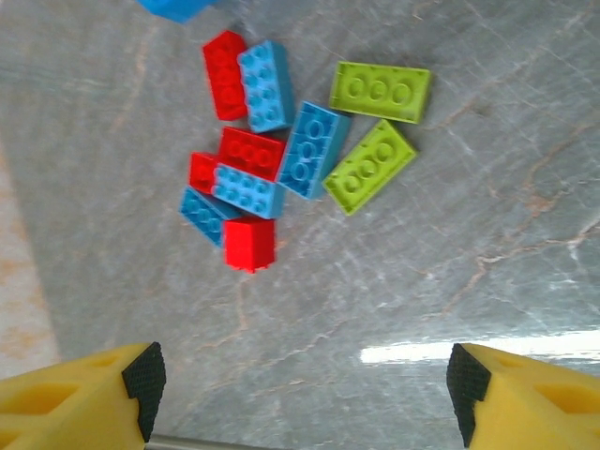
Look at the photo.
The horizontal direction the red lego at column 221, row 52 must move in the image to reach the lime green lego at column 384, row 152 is right.
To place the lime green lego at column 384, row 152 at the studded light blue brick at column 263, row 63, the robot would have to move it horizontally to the left in the image.
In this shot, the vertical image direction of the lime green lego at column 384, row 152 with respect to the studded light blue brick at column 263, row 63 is down.
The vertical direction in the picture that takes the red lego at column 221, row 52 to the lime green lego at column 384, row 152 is down.
